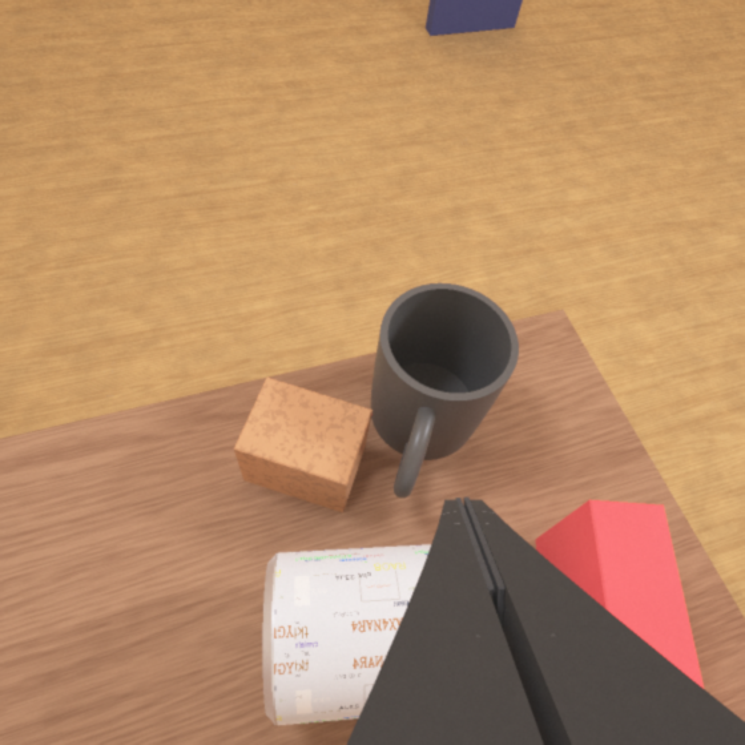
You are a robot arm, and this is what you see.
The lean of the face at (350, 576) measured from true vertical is 59 deg.
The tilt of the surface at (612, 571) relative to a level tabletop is 0 deg.
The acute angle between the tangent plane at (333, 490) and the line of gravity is 0 deg.
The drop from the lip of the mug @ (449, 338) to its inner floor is 8cm.
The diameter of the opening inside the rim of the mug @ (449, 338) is 7cm.
